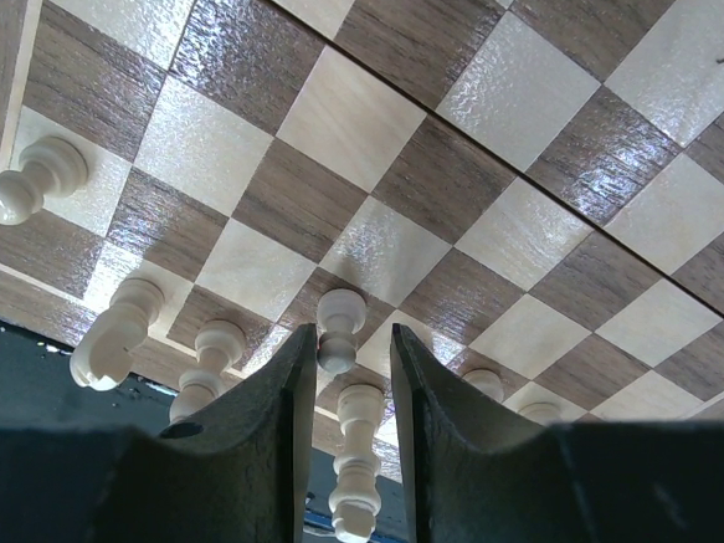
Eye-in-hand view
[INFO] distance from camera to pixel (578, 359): 6.8 in
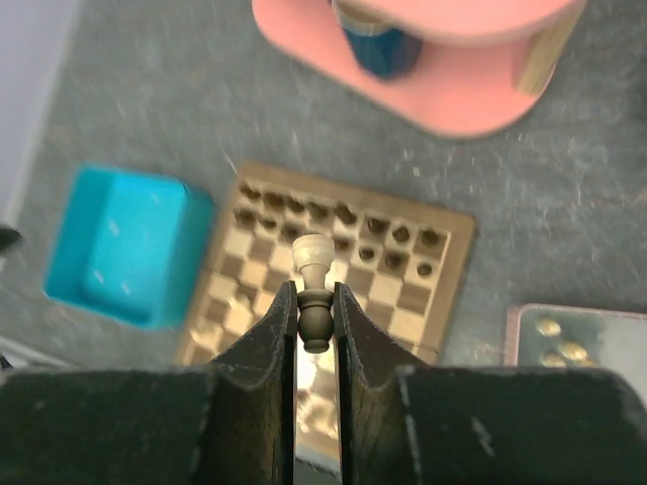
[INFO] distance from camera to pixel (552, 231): 16.2 in
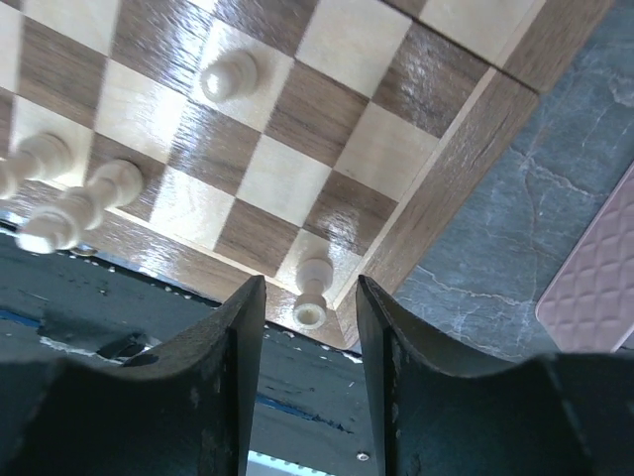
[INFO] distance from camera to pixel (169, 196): 6.5 in
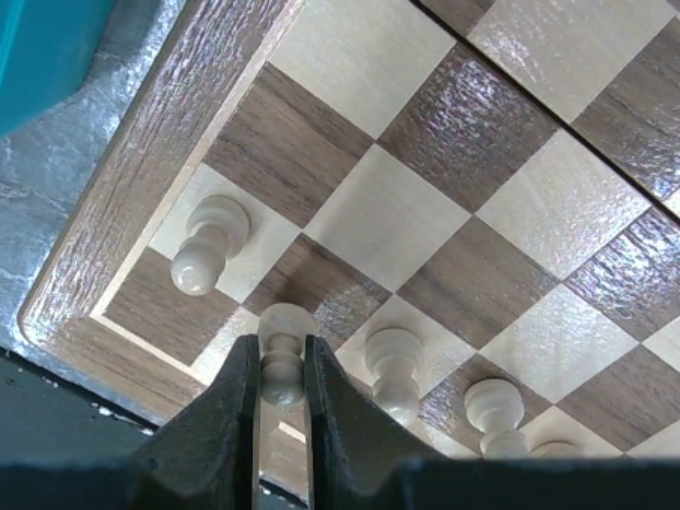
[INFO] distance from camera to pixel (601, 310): 6.3 in
